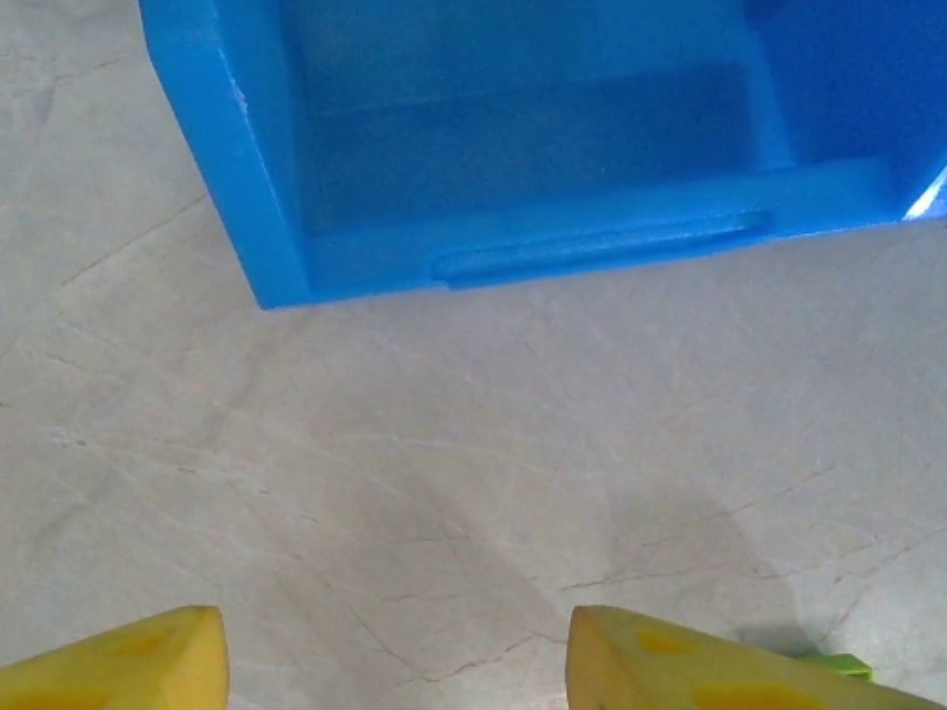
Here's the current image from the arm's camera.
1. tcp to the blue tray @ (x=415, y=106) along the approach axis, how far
154 millimeters
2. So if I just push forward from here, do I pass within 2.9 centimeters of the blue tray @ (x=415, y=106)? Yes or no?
no
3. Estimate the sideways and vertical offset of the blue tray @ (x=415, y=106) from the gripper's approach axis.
right 7 millimeters and up 47 millimeters
